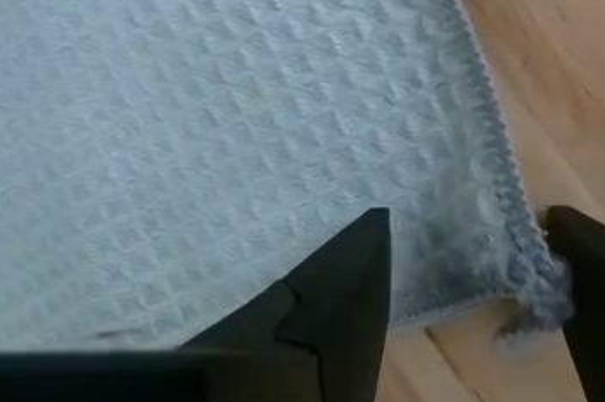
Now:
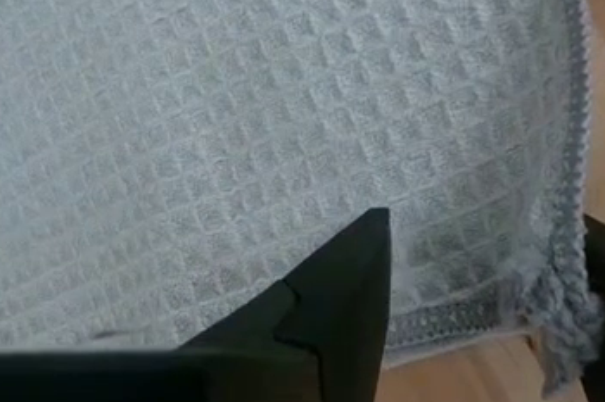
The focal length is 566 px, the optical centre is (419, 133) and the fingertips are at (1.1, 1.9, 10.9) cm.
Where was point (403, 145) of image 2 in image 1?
[300, 153]
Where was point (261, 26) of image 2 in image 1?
[159, 48]
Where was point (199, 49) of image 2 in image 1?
[104, 72]
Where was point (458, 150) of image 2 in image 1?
[353, 155]
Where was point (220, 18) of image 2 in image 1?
[120, 42]
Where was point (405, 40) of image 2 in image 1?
[293, 55]
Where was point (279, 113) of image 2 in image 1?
[182, 131]
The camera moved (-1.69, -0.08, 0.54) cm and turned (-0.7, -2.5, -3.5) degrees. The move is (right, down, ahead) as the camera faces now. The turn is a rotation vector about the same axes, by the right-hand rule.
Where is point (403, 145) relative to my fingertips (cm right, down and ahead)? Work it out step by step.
Match in image 1: (300, 153)
Lens distortion: small
With the camera's turn undone = (300, 153) rotated by (0.7, 2.5, 3.5) degrees = (325, 139)
Parallax in x = 325 - 403 = -78 px
Pixels from centre = 325 - 419 = -94 px
Depth = (focal length * move right - pixels from centre * move ahead) / parallax = (566 * (-1.69) - (-94) * 0.54) / (-78) = (-956.54 - (-50.76)) / (-78) = -905.78 / (-78) = 11.6 cm
Right of the camera = (x - centre x) * depth / focal length = (403 - 419) * 11.6 / 566 = -0.3 cm
Down from the camera = (y - centre y) * depth / focal length = (145 - 133) * 11.6 / 566 = 0.2 cm
Offset = (right, down, depth) - fingertips = (-0.3, 0.2, 11.6) - (1.1, 1.9, 10.9) = (-1.4, -1.7, 0.7) cm
Is that point where the fingertips would close? maybe
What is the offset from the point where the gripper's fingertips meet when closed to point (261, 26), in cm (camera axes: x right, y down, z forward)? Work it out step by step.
Match in image 1: (159, 48)
Lens distortion: small
With the camera's turn undone = (159, 48) rotated by (0.7, 2.5, 3.5) degrees = (194, 28)
Parallax in x = 194 - 261 = -67 px
Pixels from centre = 194 - 419 = -225 px
Depth = (focal length * move right - pixels from centre * move ahead) / parallax = (566 * (-1.69) - (-225) * 0.54) / (-67) = (-956.54 - (-121.5)) / (-67) = -835.04 / (-67) = 12.5 cm
Right of the camera = (x - centre x) * depth / focal length = (261 - 419) * 12.5 / 566 = -3.5 cm
Down from the camera = (y - centre y) * depth / focal length = (26 - 133) * 12.5 / 566 = -2.4 cm
Offset = (right, down, depth) - fingertips = (-3.5, -2.4, 12.5) - (1.1, 1.9, 10.9) = (-4.6, -4.3, 1.6) cm
Is that point where the fingertips would close? no
